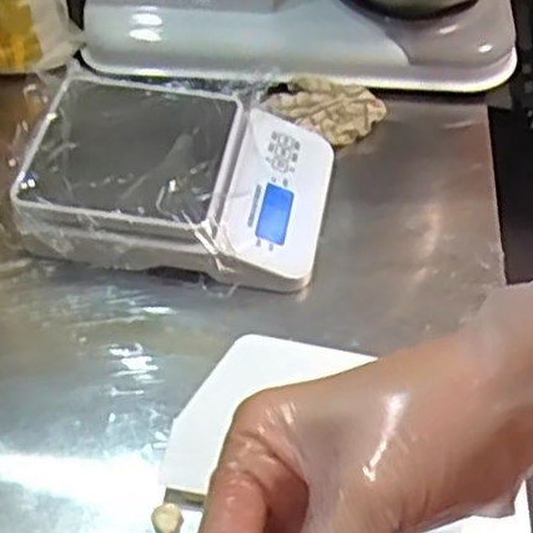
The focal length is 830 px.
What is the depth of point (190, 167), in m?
0.630
